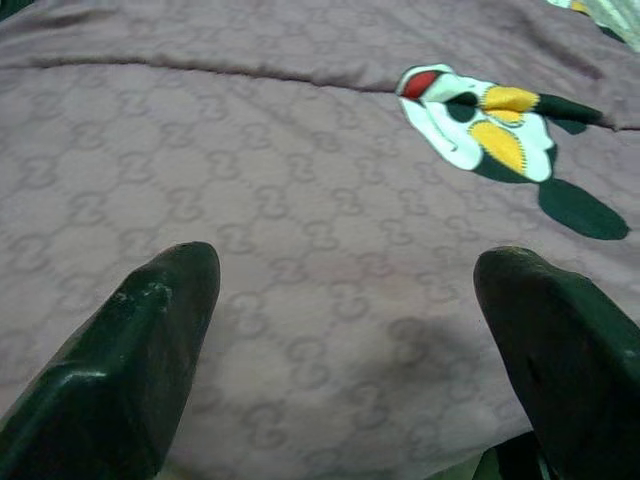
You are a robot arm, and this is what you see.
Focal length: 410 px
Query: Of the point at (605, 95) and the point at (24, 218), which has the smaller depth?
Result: The point at (24, 218).
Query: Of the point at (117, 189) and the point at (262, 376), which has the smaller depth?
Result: The point at (262, 376).
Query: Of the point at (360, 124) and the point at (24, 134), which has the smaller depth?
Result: The point at (24, 134).
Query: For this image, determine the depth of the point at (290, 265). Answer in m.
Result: Approximately 0.149 meters.
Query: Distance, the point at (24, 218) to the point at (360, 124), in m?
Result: Approximately 0.149 meters.
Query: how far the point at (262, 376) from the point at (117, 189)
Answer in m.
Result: Approximately 0.091 meters.
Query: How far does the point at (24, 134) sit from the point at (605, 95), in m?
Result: Approximately 0.377 meters.
